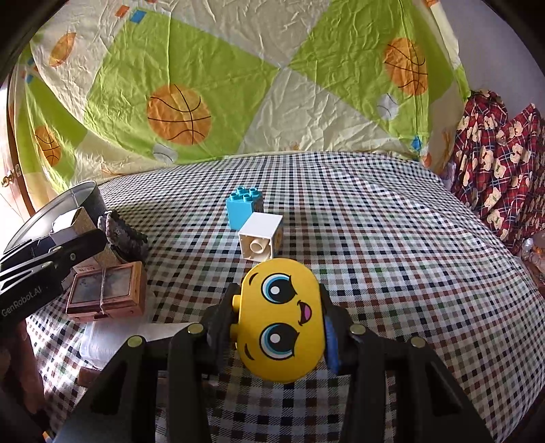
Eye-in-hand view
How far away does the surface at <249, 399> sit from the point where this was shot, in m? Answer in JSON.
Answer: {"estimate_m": 0.098}
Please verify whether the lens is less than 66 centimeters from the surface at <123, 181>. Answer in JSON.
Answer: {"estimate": true}
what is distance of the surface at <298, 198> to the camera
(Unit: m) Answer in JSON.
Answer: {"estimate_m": 0.299}
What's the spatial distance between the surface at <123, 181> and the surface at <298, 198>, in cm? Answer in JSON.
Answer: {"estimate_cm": 46.9}
